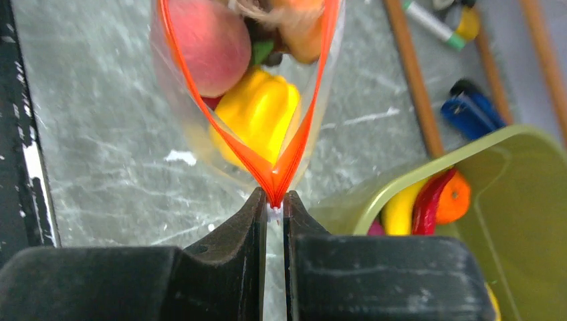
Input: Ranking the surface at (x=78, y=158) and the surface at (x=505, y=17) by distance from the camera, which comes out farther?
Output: The surface at (x=505, y=17).
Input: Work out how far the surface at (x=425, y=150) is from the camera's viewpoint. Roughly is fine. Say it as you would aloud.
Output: Seventeen inches.
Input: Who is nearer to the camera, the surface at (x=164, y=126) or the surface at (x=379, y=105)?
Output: The surface at (x=164, y=126).
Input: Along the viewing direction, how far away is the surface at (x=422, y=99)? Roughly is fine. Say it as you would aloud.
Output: Seventeen inches.
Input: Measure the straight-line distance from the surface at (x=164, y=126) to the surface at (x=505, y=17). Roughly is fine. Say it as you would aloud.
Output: Twenty-four inches.
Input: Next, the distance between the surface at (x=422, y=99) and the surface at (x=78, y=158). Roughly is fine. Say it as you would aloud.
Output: Seventeen inches.
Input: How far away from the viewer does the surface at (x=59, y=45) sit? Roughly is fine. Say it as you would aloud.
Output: Eleven inches.
